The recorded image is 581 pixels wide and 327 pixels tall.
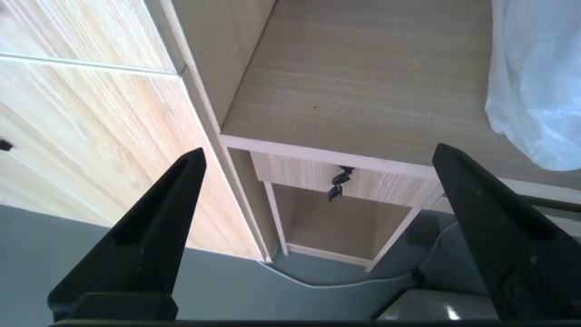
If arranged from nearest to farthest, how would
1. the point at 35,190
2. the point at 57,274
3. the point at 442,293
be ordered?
the point at 35,190, the point at 442,293, the point at 57,274

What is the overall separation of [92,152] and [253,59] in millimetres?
307

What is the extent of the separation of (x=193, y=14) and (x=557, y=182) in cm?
45.4

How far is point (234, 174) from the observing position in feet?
1.636

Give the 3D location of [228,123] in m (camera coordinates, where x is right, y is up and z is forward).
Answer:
(-0.085, 0.064, 0.411)

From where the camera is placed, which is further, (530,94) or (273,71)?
(273,71)

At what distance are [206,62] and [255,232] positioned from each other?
479mm

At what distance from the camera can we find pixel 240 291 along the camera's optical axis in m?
0.977

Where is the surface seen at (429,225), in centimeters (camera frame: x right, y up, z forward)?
(50.6, -20.3, 105.2)

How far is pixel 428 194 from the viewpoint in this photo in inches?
17.70

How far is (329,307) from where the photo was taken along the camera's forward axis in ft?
3.081

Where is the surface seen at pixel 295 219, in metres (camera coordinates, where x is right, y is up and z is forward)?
(0.021, -0.163, 0.955)

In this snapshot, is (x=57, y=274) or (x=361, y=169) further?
(x=57, y=274)

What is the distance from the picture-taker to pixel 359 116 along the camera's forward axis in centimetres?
40.7

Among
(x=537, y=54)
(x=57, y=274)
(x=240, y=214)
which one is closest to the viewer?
(x=537, y=54)

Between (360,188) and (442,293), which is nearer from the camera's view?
(360,188)

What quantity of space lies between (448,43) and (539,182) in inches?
10.35

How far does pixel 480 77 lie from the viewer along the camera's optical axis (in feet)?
1.441

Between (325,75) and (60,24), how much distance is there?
32.3 cm

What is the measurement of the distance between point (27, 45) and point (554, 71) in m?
0.541

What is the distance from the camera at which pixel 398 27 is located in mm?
506

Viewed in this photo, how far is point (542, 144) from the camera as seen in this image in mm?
321

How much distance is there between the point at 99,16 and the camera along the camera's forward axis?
254 mm
